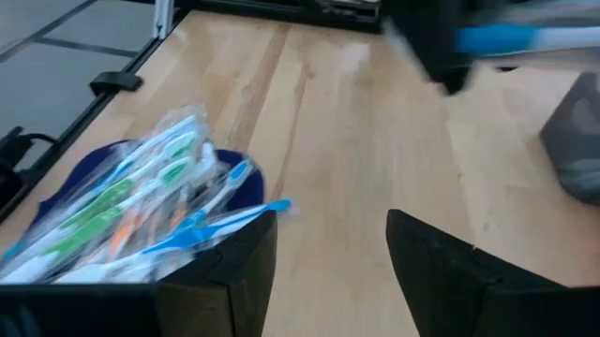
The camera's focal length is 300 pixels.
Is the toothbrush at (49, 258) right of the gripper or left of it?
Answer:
The toothbrush at (49, 258)? left.
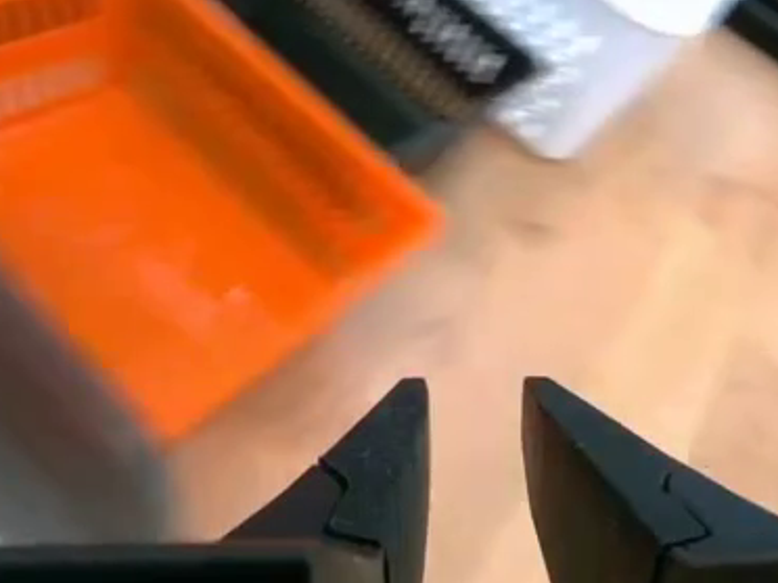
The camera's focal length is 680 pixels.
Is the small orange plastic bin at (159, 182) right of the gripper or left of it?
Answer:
The small orange plastic bin at (159, 182)? left.
